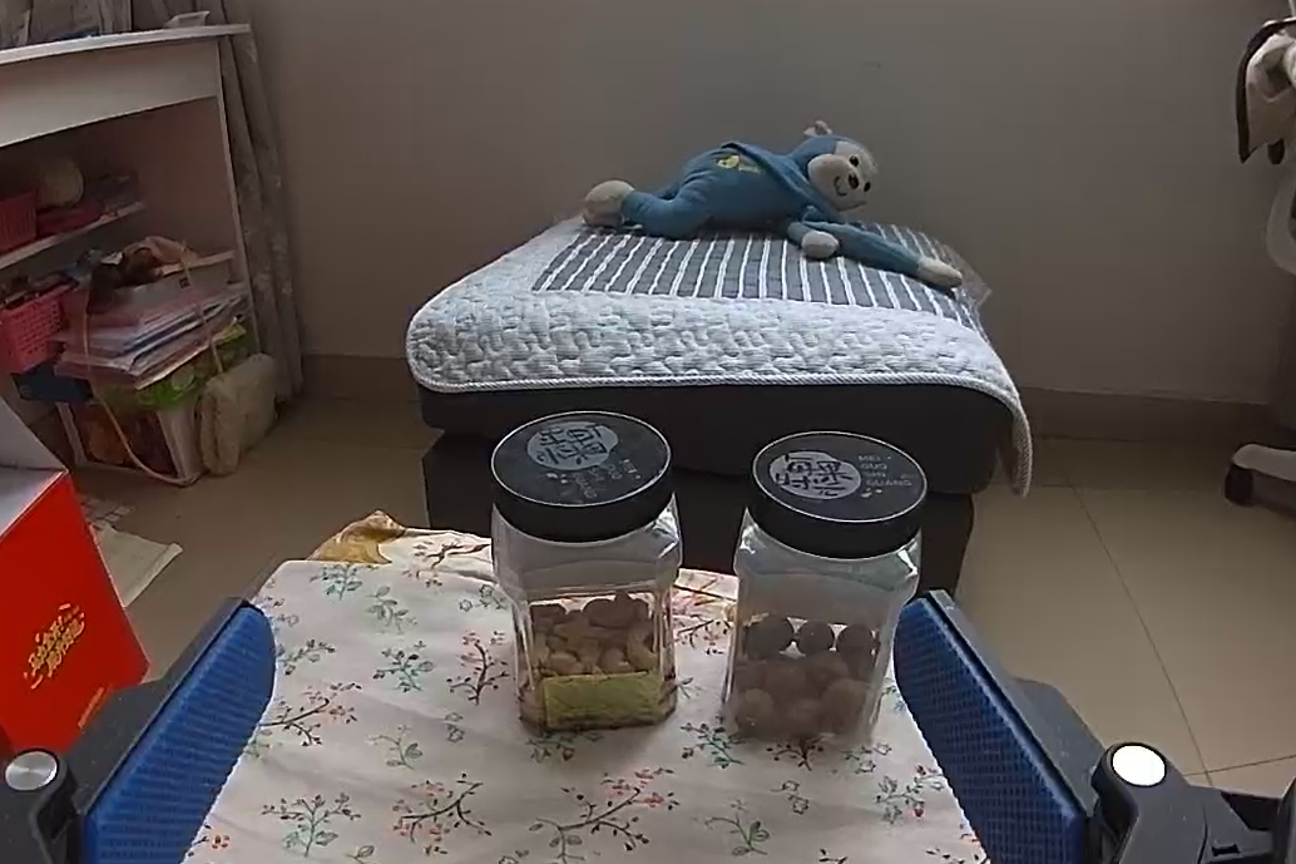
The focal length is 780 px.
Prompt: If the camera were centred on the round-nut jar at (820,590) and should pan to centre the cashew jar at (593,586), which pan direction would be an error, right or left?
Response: right

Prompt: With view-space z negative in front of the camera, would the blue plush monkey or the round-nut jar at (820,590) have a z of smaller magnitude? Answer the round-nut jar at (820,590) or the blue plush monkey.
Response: the round-nut jar

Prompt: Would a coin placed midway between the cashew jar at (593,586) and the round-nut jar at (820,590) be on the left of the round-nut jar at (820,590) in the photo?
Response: yes

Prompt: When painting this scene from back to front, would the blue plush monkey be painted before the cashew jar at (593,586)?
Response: yes

